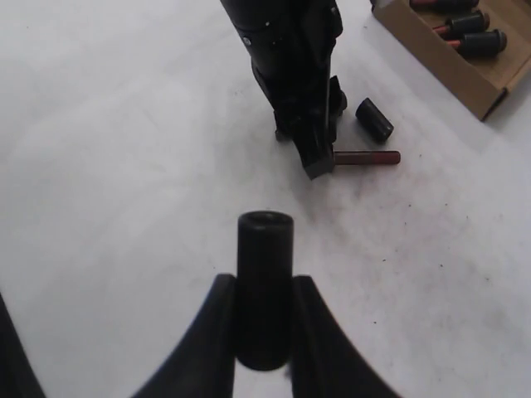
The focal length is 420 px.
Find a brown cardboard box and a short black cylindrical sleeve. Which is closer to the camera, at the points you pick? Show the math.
Brown cardboard box: at (444, 70), depth: about 39.3 cm
Short black cylindrical sleeve: at (265, 244), depth: about 10.8 cm
Compare the depths: 10.8 < 39.3
Closer to the camera: short black cylindrical sleeve
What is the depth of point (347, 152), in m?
0.36
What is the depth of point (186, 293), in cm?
31.1
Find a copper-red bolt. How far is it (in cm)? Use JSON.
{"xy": [369, 157], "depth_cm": 35.5}
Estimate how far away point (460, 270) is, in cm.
32.2
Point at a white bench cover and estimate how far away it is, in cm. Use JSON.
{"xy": [109, 166], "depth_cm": 35.3}
